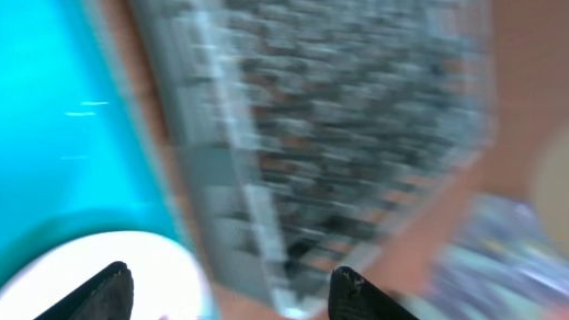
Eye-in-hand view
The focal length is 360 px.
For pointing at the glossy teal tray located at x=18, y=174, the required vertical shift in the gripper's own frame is down.
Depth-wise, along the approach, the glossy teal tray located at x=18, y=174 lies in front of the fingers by 15 cm.
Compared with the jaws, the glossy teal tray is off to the left.
